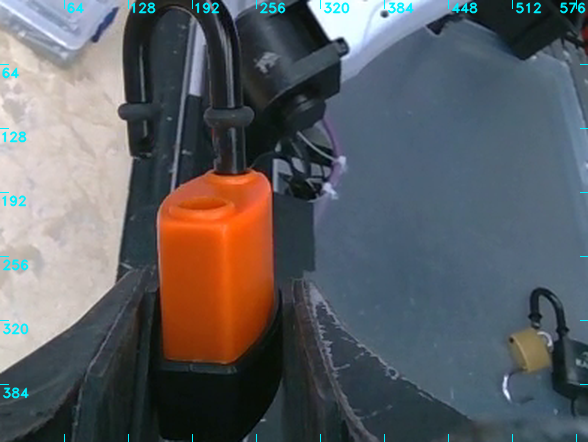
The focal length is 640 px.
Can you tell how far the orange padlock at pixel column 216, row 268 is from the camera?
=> 4.3 inches
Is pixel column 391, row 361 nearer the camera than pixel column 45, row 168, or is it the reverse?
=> pixel column 45, row 168
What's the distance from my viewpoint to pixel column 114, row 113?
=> 20.3 inches
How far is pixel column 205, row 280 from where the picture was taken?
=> 4.3 inches
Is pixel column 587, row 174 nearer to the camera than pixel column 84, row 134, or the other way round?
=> pixel column 84, row 134
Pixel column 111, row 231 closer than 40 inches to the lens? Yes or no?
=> yes
